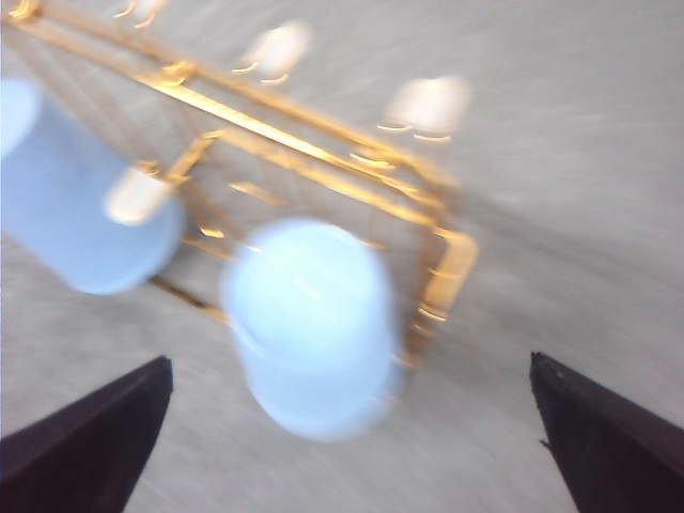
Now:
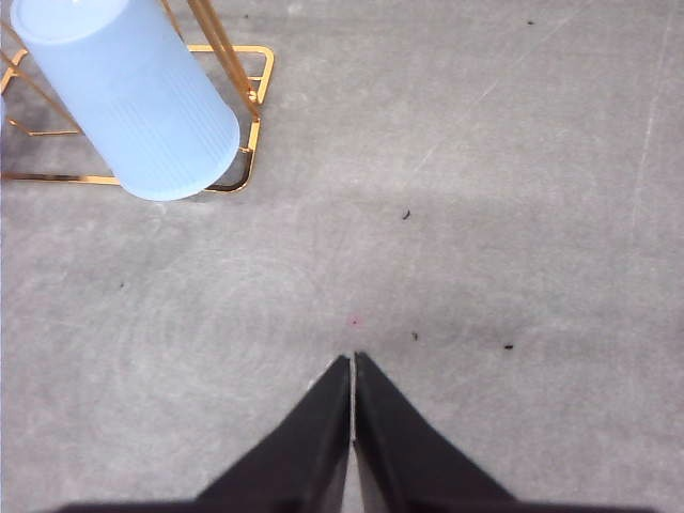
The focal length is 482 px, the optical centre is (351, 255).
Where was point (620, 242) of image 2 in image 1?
out of view
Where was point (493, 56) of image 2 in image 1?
out of view
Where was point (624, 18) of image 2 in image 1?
out of view
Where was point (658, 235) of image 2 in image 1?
out of view
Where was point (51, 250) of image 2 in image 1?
hidden
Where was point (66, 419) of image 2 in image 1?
out of view
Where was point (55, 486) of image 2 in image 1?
out of view
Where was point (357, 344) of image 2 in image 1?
out of view
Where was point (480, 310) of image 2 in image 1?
out of view
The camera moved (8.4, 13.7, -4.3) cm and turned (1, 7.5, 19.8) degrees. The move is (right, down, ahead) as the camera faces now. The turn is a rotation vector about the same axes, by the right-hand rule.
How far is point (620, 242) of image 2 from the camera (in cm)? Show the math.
Same point in image 1: out of view, so can't triangulate
Depth ≈ 29.2 cm
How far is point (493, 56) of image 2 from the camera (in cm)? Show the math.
Same point in image 1: out of view, so can't triangulate
Depth ≈ 35.5 cm
